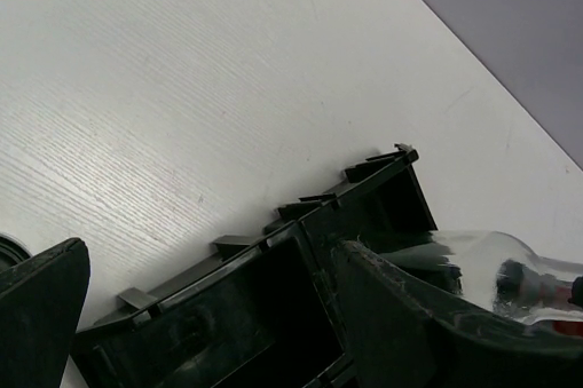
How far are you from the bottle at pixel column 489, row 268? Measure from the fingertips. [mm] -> 179
